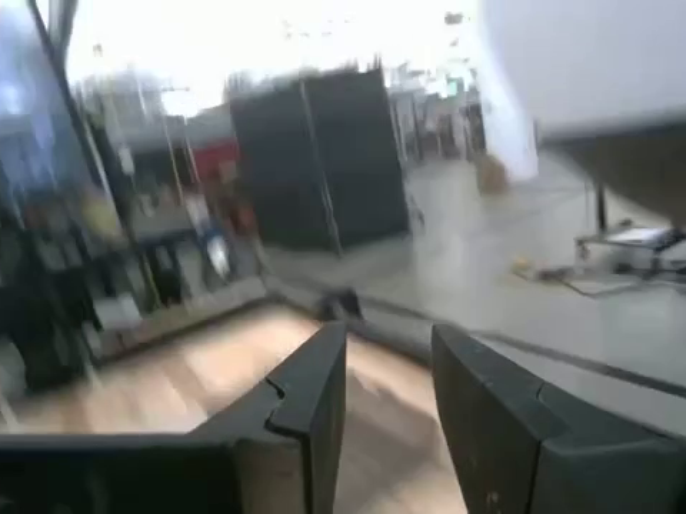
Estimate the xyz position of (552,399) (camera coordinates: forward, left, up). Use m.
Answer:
(0.067, -0.031, -0.021)

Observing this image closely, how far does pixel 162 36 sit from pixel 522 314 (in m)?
3.632

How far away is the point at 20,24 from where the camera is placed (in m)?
0.953

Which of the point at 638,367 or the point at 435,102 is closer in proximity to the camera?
the point at 638,367

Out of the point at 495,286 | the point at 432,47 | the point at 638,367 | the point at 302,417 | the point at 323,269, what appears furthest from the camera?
the point at 432,47

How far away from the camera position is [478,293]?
120.72 inches

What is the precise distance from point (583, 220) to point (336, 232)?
2.172 meters

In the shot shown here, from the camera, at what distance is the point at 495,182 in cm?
511.4

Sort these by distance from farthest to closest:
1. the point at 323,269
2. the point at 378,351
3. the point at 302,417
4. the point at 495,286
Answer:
the point at 323,269
the point at 495,286
the point at 378,351
the point at 302,417

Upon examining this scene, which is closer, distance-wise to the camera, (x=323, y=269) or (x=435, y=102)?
(x=323, y=269)

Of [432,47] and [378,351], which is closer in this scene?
[378,351]

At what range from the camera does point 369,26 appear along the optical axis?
14.456 ft

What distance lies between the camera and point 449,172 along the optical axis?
4896mm

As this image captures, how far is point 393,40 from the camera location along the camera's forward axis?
4501mm

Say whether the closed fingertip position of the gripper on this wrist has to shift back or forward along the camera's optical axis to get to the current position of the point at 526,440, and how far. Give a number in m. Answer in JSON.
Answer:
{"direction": "back", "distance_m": 0.048}

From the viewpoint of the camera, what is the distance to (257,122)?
4.382 meters

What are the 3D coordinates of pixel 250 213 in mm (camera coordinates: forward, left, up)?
(4618, 910, 430)

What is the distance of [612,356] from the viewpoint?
6.706 ft

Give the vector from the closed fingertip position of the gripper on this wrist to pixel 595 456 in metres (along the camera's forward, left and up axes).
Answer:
(-0.061, -0.015, -0.001)

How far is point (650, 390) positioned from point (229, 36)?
4.062 m

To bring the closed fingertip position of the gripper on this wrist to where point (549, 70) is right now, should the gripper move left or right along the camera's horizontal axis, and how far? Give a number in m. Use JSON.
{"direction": "right", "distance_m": 0.051}

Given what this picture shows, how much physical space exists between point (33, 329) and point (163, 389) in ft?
0.694

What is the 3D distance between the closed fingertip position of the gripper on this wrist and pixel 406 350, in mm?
448

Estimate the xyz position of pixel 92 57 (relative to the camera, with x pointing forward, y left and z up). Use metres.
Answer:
(3.825, 2.063, 1.640)

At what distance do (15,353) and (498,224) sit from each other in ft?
14.172

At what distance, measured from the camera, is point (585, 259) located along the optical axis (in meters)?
3.168

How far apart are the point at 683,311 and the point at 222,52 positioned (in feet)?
12.926
